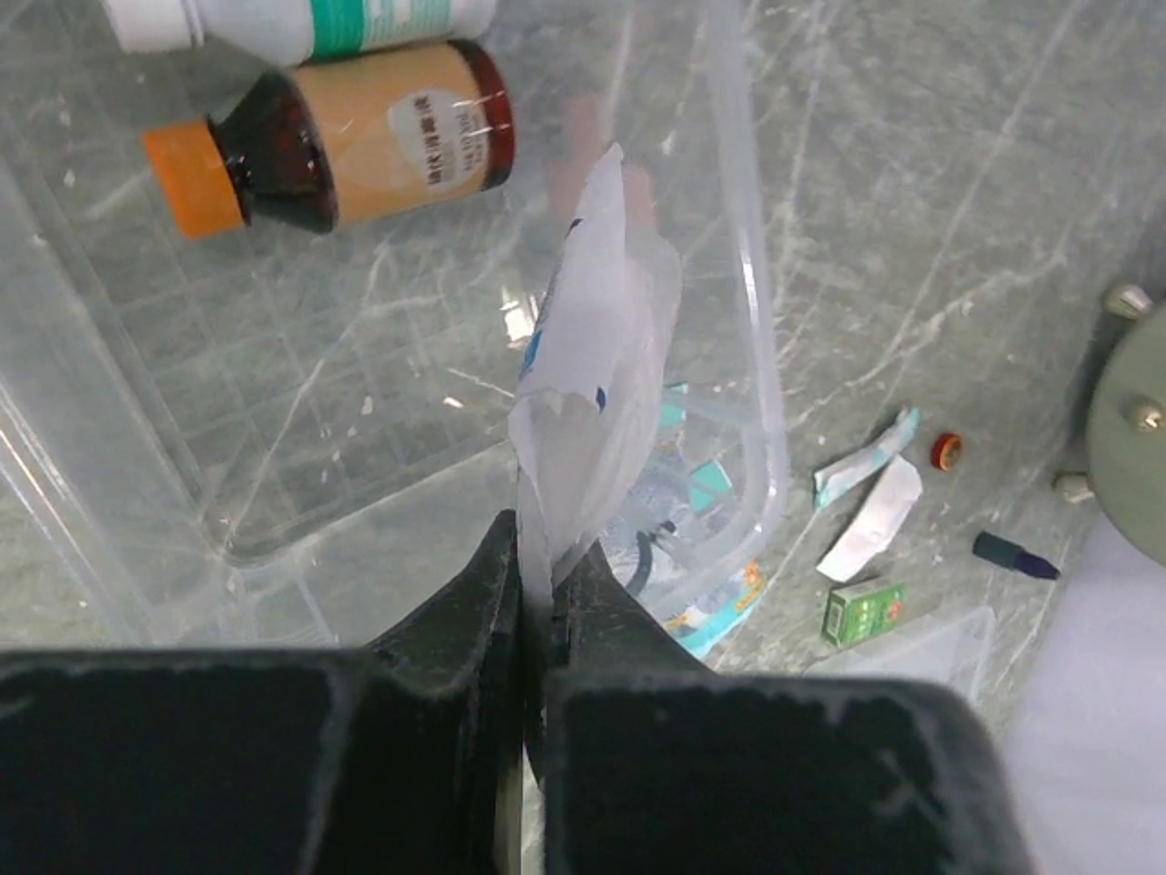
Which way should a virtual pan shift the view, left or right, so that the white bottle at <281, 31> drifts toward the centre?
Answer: left
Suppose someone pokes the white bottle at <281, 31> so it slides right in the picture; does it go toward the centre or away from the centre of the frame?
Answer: toward the centre
